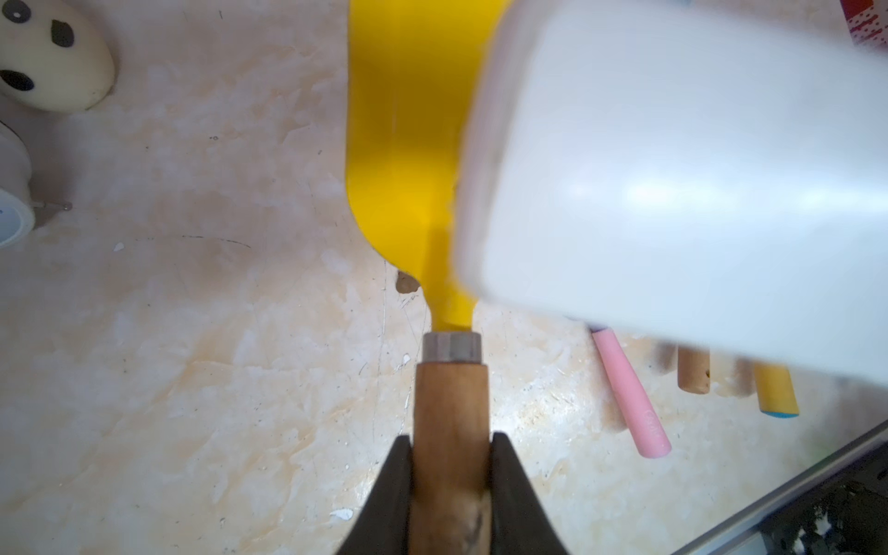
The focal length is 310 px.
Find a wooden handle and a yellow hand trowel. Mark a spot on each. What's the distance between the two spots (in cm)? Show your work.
Wooden handle: pixel (451, 413), depth ~ 8.2 cm
Yellow hand trowel: pixel (417, 43), depth ~ 9.6 cm
Gap in the image plane ~ 10.2 cm
Depth gap = 9.6 - 8.2 = 1.4 cm
Distance = sqrt(gap in the image plane**2 + depth gap**2) = sqrt(10.2**2 + 1.4**2) = 10.3 cm
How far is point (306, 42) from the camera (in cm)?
25.9
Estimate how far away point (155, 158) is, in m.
0.234
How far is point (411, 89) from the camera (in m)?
0.098
